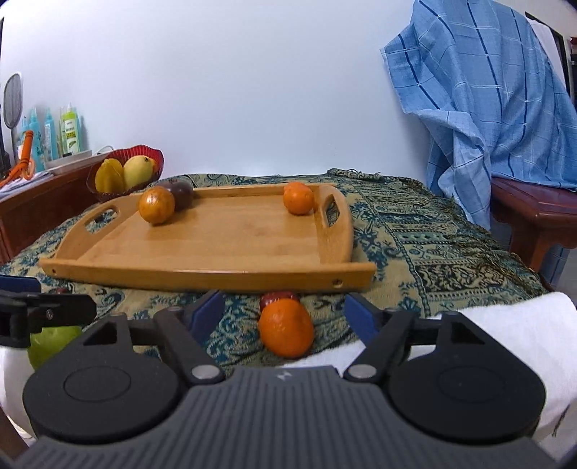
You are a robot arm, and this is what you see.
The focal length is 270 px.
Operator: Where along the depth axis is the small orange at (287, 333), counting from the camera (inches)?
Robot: 6.3
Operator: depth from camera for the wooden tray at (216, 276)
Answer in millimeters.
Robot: 216
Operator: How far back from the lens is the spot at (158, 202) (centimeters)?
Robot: 33.3
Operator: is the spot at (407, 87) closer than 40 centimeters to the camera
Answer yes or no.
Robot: no
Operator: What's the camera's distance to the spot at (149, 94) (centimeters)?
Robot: 70.9
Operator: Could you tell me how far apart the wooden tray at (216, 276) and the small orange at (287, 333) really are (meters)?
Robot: 0.086
